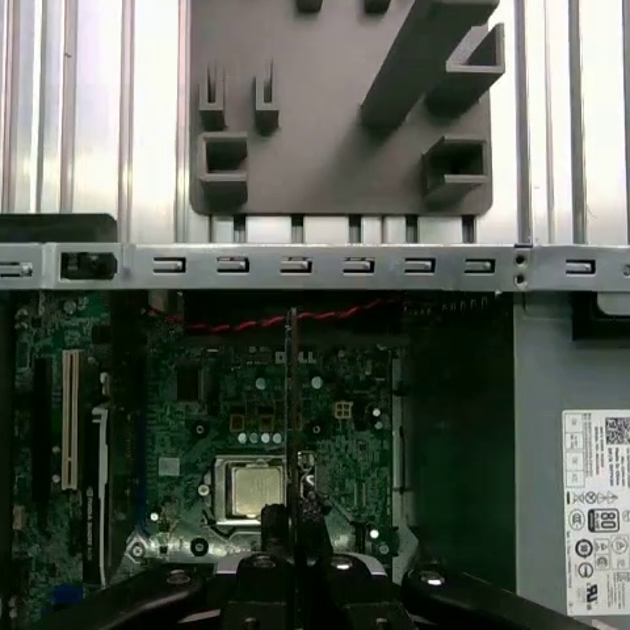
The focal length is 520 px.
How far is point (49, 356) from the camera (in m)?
0.33
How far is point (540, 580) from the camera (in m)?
0.20
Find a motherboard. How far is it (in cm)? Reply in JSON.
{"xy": [210, 433], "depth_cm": 33.5}
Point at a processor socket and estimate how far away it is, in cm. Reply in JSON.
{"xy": [248, 479], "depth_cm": 32.9}
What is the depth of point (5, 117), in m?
0.35
